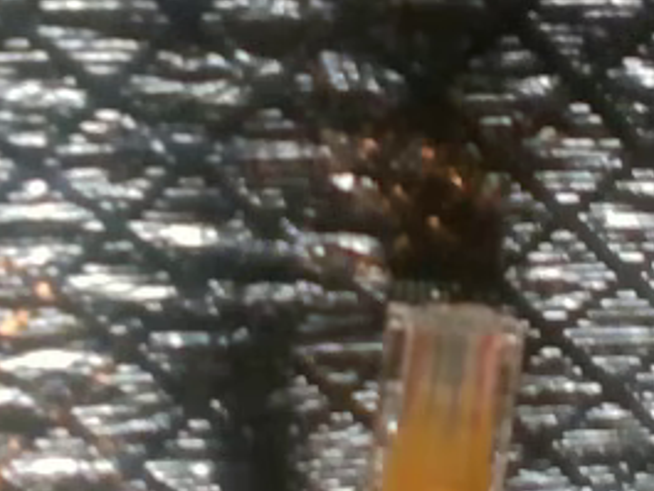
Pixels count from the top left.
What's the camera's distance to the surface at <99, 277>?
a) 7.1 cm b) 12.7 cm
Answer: b) 12.7 cm
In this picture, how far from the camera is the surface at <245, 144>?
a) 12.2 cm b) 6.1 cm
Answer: a) 12.2 cm
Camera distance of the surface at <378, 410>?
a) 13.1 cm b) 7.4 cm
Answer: a) 13.1 cm
